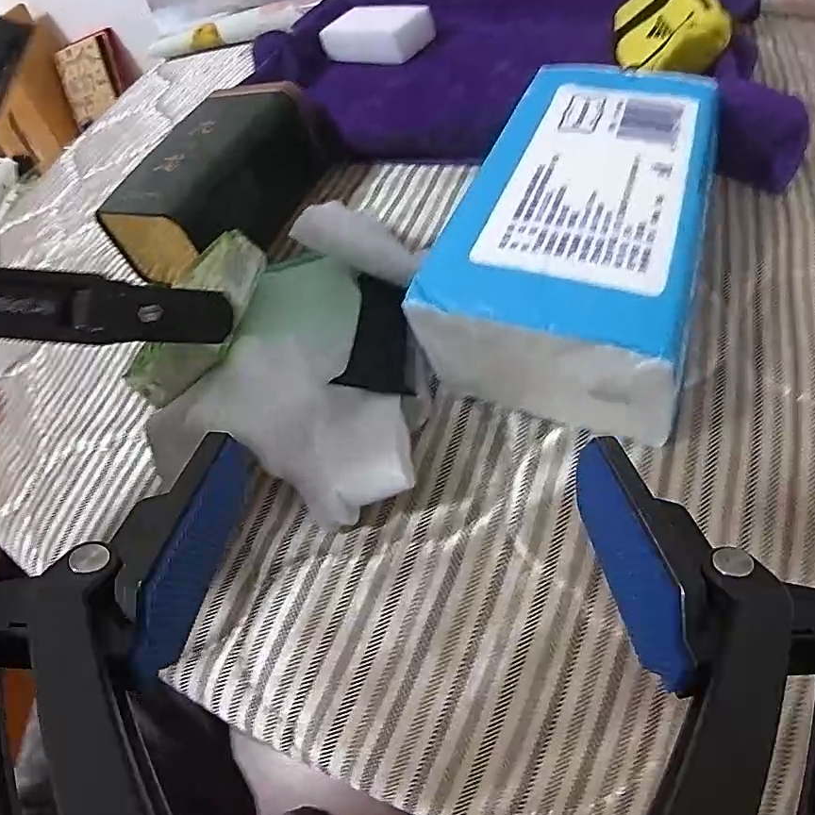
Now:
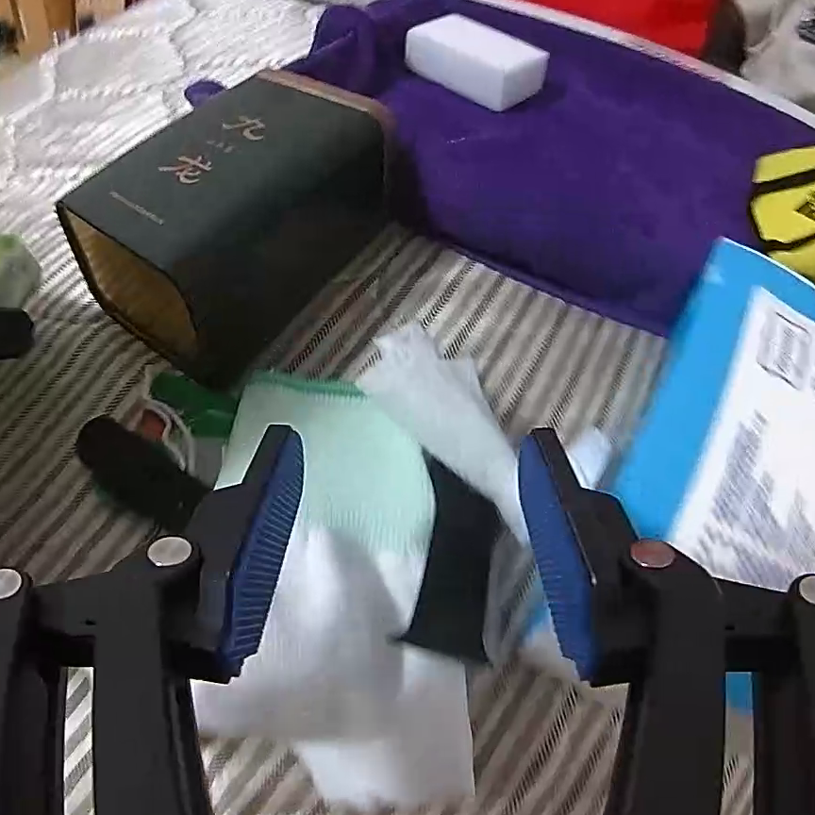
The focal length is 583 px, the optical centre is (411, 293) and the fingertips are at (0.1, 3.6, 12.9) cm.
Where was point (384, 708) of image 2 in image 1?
[343, 429]
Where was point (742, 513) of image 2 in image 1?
[540, 213]
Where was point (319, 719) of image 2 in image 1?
[296, 446]
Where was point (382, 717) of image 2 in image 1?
[341, 432]
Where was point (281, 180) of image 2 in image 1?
[233, 148]
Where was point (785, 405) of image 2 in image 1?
[581, 144]
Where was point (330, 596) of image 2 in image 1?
[297, 377]
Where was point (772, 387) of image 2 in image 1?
[568, 138]
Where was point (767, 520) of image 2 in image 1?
[563, 212]
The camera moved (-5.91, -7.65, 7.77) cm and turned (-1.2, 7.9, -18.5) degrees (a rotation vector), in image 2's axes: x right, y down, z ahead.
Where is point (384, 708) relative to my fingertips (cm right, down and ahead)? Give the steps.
In image 1: (343, 429)
Lens distortion: too large to triangulate
Depth ≈ 12.4 cm
Right of the camera ≈ -0.7 cm
Down from the camera ≈ 10.9 cm
From the fingertips = (right, down, depth) − fingertips = (-0.7, 10.9, 12.4) − (0.1, 3.6, 12.9) = (-0.8, 7.3, -0.5) cm
Would closing now pinch that exact spot? no
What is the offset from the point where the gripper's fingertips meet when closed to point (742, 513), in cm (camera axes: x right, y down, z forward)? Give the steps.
In image 1: (540, 213)
Lens distortion: too large to triangulate
Depth ≈ 12.3 cm
Right of the camera ≈ 8.4 cm
Down from the camera ≈ 5.6 cm
From the fingertips = (right, down, depth) − fingertips = (8.4, 5.6, 12.3) − (0.1, 3.6, 12.9) = (8.3, 2.0, -0.6) cm
Would closing now pinch that exact spot? no
